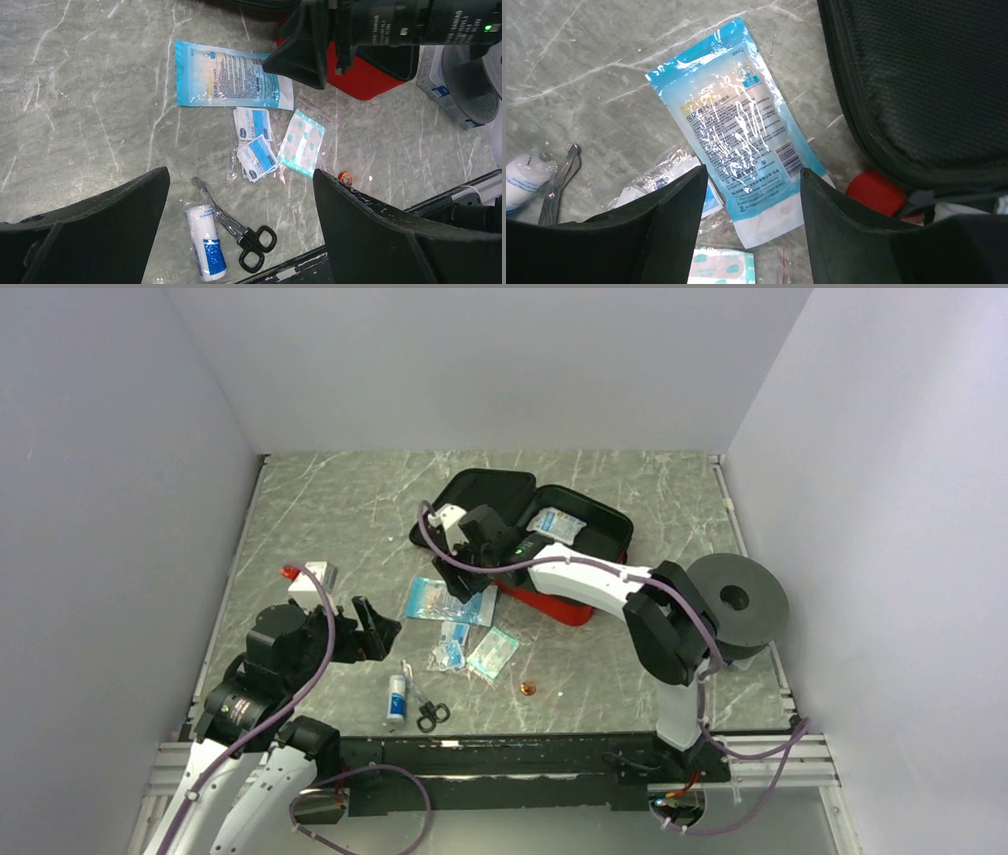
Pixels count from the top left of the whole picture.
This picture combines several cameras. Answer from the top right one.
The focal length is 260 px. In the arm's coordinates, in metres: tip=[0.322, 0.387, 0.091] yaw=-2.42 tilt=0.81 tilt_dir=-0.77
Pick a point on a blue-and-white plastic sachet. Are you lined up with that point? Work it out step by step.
Blue-and-white plastic sachet: at (743, 136)
Where the gripper would land if lowered straight down: (761, 159)
Offset right in the image ≈ -0.015 m
Offset up in the image ≈ 0.019 m
Image right, in the arm's axes = (cos(yaw), sin(yaw)) = (cos(-2.42), sin(-2.42)) = (-0.751, -0.661)
Image up, in the arm's axes = (-sin(yaw), cos(yaw)) = (0.661, -0.751)
Move = offset right · image right + offset up · image up = -0.015 · (-0.751, -0.661) + 0.019 · (0.661, -0.751) = (0.024, -0.004) m
Goal = tip + move = (0.322, 0.387) + (0.024, -0.004) = (0.346, 0.383) m
Length of the move = √(0.024² + (-0.004)²) = 0.024 m
Lined up (within 0.02 m)? 0.024 ≥ 0.02, so no
